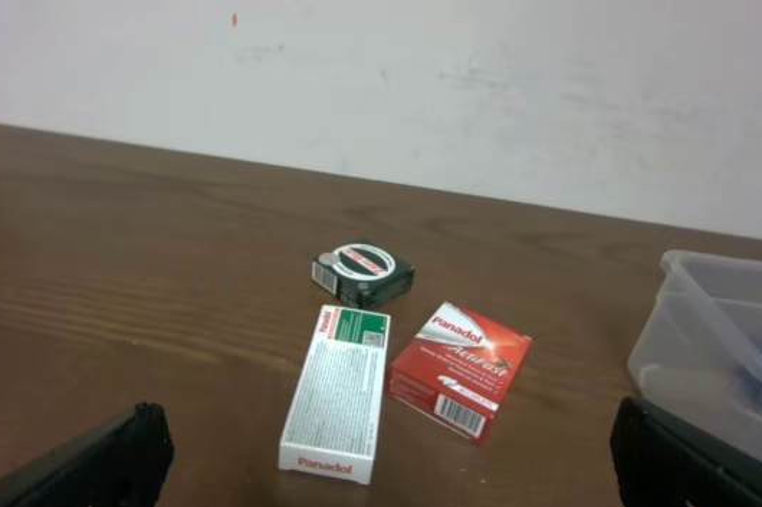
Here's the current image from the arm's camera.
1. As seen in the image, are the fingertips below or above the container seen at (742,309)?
The fingertips appear below the container seen at (742,309) in the image.
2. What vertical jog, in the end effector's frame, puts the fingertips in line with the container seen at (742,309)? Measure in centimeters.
It's 10.9cm down.
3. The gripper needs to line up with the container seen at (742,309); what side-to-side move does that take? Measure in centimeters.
26.5cm right, more or less.
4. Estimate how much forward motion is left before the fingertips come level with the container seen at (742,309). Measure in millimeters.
Approx. 218mm.
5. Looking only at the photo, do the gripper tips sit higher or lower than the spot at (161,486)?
In the photo, the gripper tips appear higher than the spot at (161,486).
